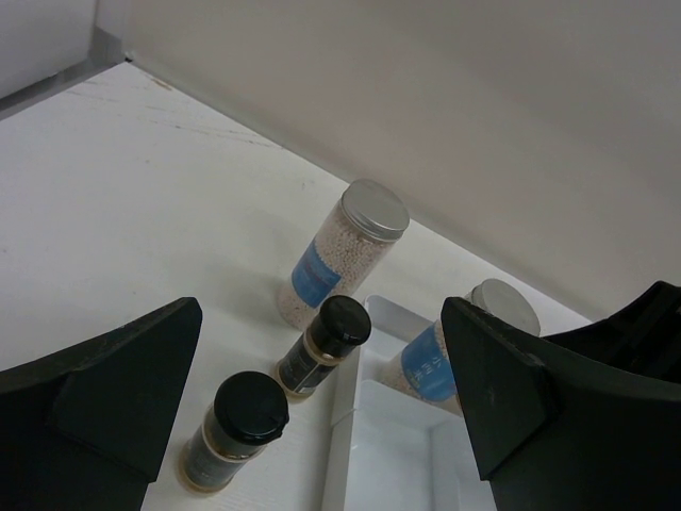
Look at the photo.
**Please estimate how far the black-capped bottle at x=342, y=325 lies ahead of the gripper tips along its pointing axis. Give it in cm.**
Approximately 6.7 cm.

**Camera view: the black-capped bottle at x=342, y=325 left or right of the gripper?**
Right, no doubt.

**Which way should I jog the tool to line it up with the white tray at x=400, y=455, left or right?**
Right!

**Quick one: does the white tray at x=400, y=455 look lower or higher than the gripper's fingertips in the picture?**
The white tray at x=400, y=455 is lower in the picture.

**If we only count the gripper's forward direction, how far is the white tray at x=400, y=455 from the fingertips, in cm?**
Looks like 1.7 cm.

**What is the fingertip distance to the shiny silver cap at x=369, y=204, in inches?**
7.3 in in a straight line.

